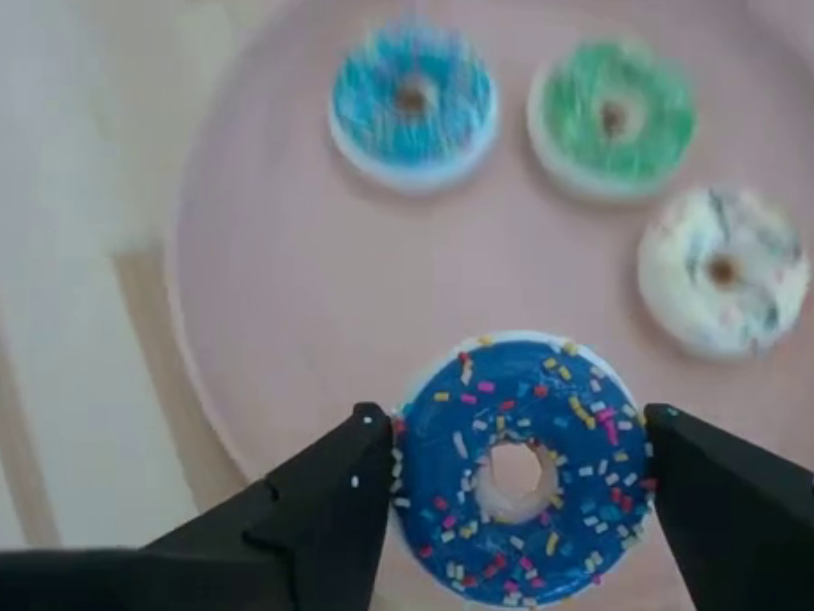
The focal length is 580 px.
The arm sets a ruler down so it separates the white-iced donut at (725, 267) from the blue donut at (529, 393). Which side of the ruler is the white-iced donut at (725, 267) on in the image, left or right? right
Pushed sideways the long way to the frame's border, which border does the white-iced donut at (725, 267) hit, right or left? left
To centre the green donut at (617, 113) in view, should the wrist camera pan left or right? right
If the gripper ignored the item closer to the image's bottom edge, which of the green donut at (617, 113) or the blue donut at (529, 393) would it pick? the green donut
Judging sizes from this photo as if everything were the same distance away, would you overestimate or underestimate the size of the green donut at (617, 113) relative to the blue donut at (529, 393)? underestimate
